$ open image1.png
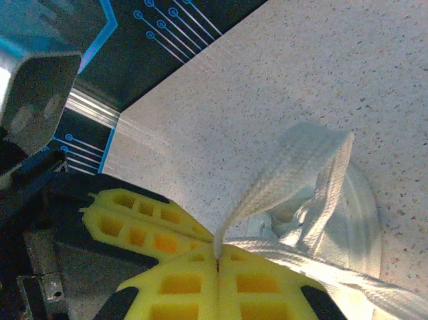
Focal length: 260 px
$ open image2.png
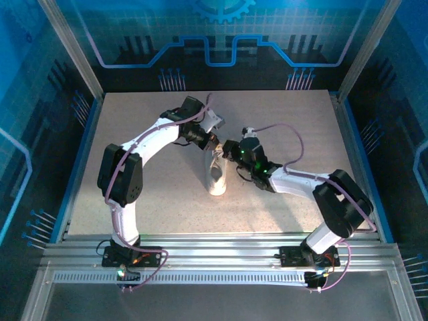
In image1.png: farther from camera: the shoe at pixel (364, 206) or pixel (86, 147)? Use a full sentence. Seen from the camera, of the shoe at pixel (364, 206) and pixel (86, 147) the further one is pixel (86, 147).
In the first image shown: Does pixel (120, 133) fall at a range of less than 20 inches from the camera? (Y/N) N
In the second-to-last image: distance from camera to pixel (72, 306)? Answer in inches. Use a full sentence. Looking through the camera, pixel (72, 306) is about 3.8 inches away.
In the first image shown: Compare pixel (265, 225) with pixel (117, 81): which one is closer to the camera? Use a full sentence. Pixel (265, 225) and pixel (117, 81) differ in depth, and the closer of them is pixel (265, 225).
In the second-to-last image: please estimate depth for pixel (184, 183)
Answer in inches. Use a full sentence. Relative to the camera, pixel (184, 183) sits at a depth of 15.0 inches.
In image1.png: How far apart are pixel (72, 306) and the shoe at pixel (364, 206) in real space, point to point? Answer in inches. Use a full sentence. Pixel (72, 306) and the shoe at pixel (364, 206) are 7.0 inches apart.
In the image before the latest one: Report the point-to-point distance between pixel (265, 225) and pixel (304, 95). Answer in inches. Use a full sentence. Between pixel (265, 225) and pixel (304, 95), the distance is 6.3 inches.
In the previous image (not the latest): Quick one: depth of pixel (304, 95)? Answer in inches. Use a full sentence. The estimated depth of pixel (304, 95) from the camera is 11.2 inches.
